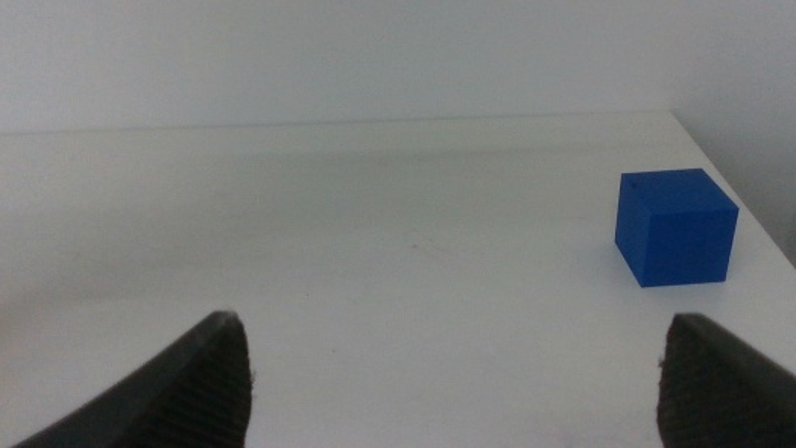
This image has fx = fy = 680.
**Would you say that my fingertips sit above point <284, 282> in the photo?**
No

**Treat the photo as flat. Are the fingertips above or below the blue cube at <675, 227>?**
Below

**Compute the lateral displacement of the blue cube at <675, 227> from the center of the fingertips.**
13.4 centimetres to the right

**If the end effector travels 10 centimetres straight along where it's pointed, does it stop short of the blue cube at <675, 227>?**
Yes

